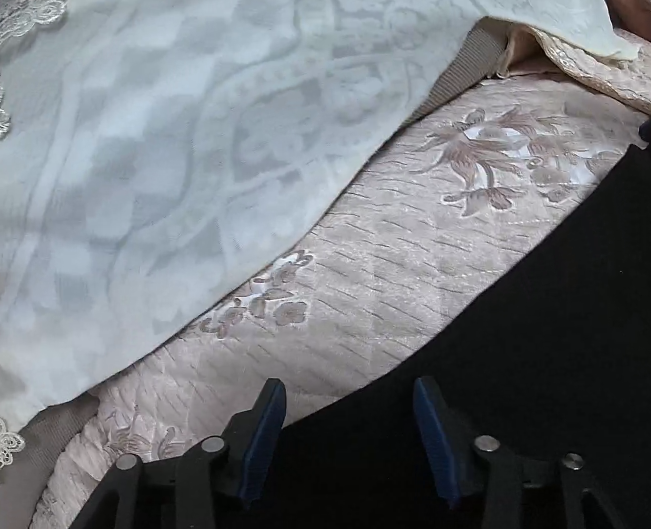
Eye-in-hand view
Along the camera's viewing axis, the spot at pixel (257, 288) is 6.7 inches out.
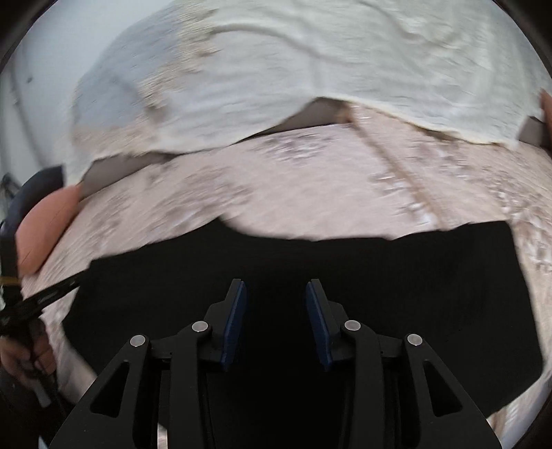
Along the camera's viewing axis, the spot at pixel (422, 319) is 4.4 inches out.
